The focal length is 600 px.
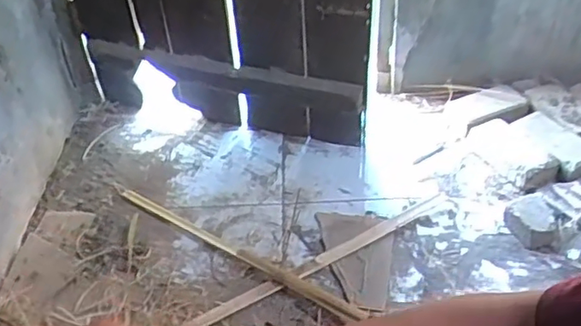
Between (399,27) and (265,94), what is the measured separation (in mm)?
438

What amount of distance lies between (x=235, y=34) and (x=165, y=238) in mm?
566

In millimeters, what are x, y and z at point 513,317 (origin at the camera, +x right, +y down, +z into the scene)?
(172, 119, 459)

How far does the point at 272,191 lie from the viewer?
152.0 cm

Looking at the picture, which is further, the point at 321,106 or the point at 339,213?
the point at 321,106

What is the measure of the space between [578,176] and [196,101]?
1038 millimetres

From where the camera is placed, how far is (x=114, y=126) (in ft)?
5.86

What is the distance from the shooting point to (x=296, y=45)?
147.8cm

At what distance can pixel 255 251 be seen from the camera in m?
1.33

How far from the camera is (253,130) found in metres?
1.70

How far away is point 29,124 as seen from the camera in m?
1.47

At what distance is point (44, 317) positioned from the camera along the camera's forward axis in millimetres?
1222

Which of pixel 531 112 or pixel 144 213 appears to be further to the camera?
pixel 531 112

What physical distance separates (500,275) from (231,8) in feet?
3.04

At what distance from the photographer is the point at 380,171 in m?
1.58

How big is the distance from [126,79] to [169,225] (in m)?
0.56

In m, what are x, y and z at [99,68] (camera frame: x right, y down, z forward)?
(-0.574, -0.284, 1.791)

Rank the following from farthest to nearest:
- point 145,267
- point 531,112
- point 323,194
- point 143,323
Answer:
point 531,112
point 323,194
point 145,267
point 143,323

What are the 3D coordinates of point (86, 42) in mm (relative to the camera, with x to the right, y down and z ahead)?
(-605, -359, 1769)

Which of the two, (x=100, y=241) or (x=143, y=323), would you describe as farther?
(x=100, y=241)

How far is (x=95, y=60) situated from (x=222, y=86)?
440mm

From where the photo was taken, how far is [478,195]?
1.48 meters

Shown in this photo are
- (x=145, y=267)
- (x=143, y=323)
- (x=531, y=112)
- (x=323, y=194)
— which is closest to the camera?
(x=143, y=323)
